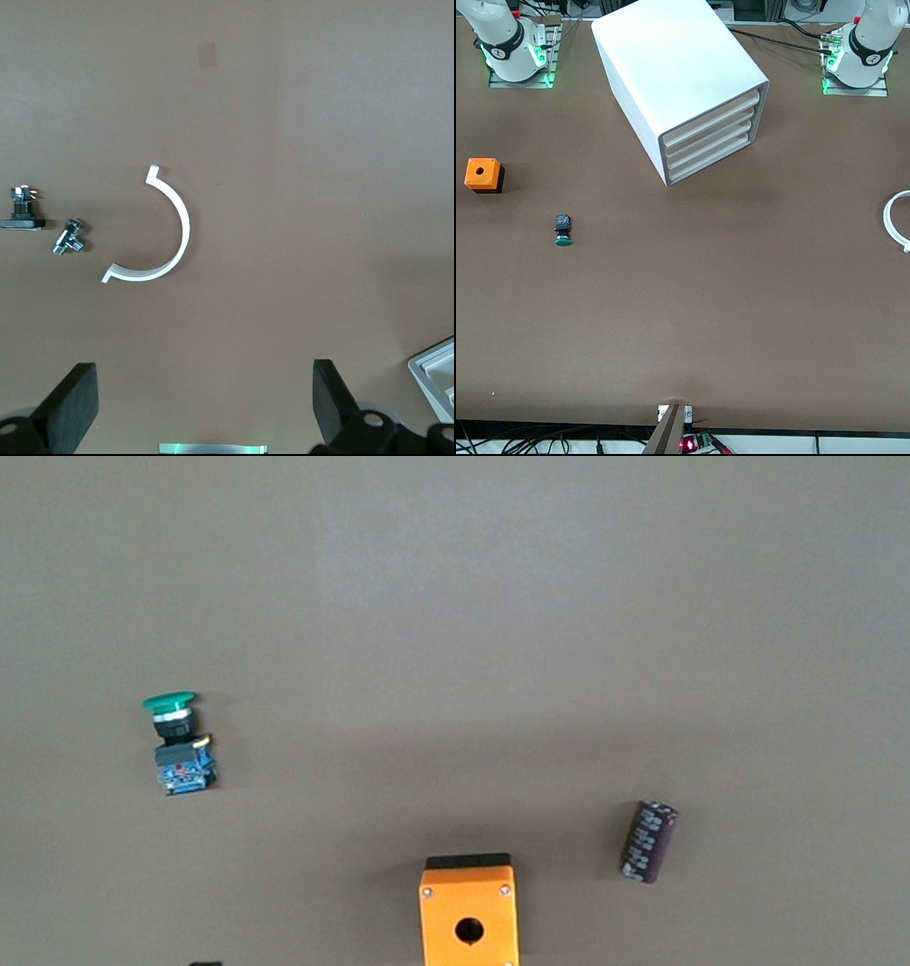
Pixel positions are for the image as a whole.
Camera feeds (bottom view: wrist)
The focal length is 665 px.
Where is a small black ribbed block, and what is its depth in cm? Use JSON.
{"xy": [649, 842], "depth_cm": 52.1}
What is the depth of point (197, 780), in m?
0.522
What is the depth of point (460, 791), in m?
0.546
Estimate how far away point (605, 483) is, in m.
0.497
